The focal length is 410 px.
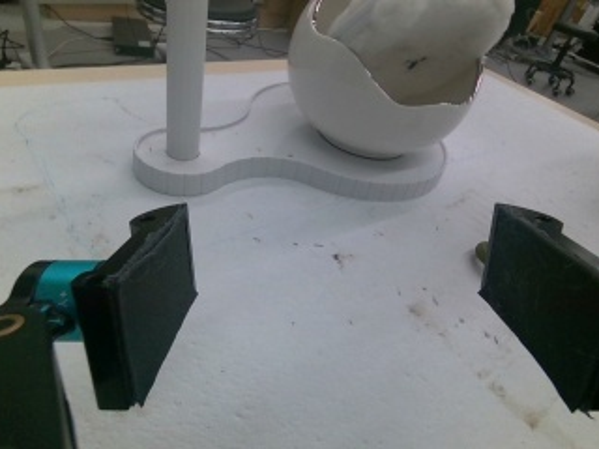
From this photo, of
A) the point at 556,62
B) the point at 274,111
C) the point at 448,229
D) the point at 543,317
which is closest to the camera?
the point at 543,317

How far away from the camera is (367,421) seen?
163 mm

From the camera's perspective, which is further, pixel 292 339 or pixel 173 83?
pixel 173 83

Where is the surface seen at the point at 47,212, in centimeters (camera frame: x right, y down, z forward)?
(-13.3, -0.6, 21.4)

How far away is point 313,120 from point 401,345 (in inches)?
6.42

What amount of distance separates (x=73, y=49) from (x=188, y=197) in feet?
6.665

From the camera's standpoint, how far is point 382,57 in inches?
9.43

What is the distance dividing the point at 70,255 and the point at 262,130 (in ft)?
0.525

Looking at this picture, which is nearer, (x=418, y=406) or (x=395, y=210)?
(x=418, y=406)

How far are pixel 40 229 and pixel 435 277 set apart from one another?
0.705ft

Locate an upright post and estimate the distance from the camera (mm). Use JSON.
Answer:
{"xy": [184, 75], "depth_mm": 222}

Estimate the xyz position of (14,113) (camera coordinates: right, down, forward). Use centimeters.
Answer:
(-19.4, -7.6, 27.6)

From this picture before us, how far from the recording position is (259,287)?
206mm

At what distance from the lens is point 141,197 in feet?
0.783

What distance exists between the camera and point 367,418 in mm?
165

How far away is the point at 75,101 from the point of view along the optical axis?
30.3 centimetres

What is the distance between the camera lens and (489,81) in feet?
1.952

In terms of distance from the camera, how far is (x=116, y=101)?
31.6cm
